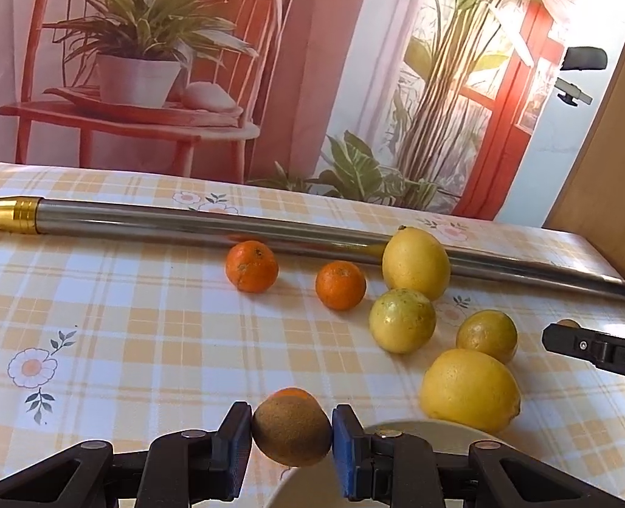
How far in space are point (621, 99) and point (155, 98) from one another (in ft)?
2.453

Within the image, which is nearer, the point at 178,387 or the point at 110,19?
the point at 178,387

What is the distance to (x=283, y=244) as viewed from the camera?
0.363m

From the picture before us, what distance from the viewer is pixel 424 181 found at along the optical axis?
2.682 ft

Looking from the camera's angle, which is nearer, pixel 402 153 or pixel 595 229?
pixel 595 229

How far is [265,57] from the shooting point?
674mm

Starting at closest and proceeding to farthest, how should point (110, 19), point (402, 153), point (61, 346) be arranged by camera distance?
point (61, 346), point (110, 19), point (402, 153)

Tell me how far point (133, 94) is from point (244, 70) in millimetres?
184

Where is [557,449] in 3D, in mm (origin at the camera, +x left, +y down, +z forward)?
(-179, 134, 270)

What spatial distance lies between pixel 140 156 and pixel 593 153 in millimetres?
760

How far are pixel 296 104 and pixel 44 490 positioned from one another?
0.722 m

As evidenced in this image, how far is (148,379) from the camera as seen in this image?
0.794 ft

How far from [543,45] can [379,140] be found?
36.2 centimetres

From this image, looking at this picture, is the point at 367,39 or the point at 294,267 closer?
the point at 294,267

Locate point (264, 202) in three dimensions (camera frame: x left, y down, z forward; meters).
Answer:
(0.048, -0.052, 0.457)

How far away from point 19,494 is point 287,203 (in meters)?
0.415

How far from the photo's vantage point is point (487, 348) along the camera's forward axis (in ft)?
0.984

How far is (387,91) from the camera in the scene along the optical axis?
724 millimetres

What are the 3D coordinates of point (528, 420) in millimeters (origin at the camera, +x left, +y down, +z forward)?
(-159, 116, 289)

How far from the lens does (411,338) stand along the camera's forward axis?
0.975ft

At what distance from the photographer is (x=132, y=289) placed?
0.982ft

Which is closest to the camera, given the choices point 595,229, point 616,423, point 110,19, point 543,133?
point 616,423

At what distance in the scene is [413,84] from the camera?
71.7cm
